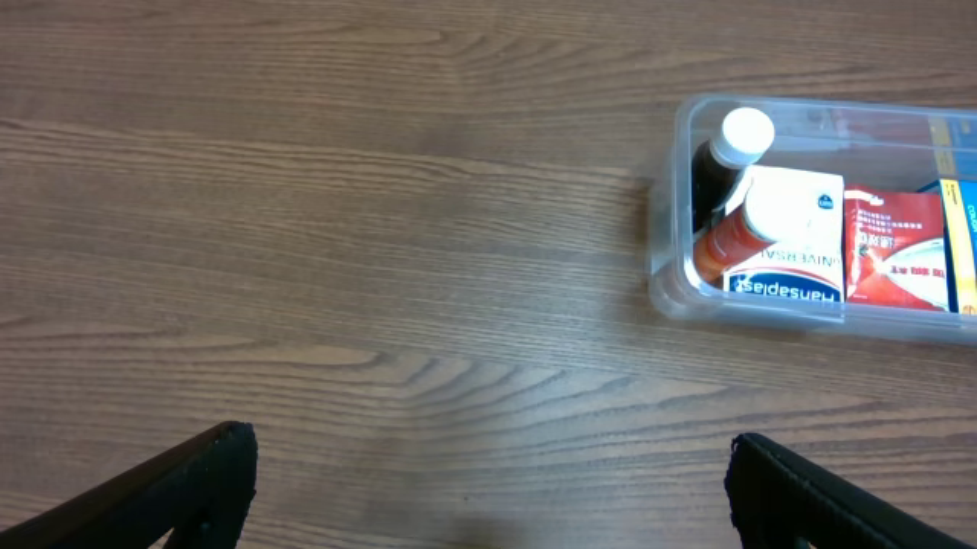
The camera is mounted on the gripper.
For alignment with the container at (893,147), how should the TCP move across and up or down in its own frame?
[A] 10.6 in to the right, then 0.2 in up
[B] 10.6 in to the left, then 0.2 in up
A
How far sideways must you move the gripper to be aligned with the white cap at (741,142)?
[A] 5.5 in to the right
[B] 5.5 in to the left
A
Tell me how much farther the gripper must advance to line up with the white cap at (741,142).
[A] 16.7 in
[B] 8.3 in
B
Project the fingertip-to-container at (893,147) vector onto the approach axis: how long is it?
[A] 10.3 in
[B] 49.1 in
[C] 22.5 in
A
